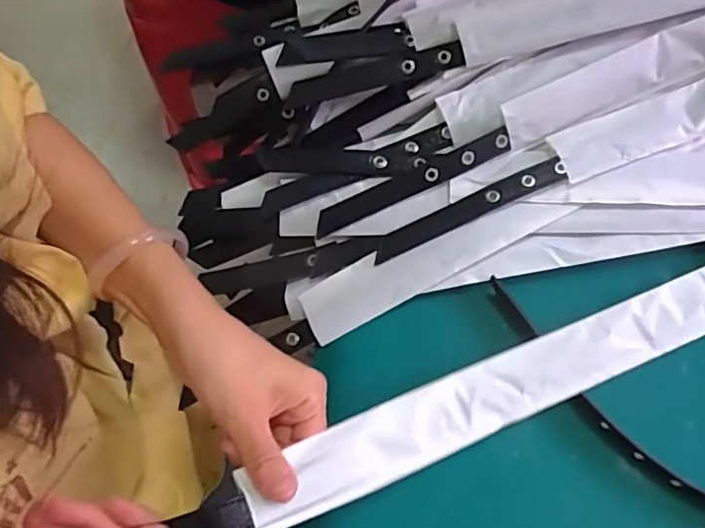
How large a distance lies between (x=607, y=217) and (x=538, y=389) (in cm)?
14.5

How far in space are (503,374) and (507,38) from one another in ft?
0.826

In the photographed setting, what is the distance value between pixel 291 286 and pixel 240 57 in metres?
0.242

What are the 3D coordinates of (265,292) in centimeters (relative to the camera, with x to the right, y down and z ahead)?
(-6.6, 2.3, 44.4)

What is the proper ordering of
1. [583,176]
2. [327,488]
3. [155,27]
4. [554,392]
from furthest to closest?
[155,27], [583,176], [554,392], [327,488]

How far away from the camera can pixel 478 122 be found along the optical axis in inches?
16.94

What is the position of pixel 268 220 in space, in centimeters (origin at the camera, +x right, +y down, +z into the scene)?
(-6.2, -3.3, 43.5)

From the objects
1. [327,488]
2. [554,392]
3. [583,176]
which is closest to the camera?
[327,488]

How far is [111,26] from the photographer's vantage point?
1.870 m

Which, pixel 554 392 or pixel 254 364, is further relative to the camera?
pixel 554 392

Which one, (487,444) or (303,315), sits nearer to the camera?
(487,444)

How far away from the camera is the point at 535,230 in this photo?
0.405m

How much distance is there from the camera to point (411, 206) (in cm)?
41.8

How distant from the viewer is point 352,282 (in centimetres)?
41.9

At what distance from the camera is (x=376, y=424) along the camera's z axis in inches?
13.00

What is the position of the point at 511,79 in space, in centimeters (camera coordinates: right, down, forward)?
(12.7, -14.6, 43.6)

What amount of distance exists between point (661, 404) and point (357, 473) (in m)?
0.221

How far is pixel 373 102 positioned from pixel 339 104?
3.0 cm

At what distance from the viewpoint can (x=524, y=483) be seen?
366mm

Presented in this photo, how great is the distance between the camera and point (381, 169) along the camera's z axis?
430mm

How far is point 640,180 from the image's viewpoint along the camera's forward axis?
15.79 inches

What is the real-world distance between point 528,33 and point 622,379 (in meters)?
0.266

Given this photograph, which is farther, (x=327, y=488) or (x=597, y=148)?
(x=597, y=148)
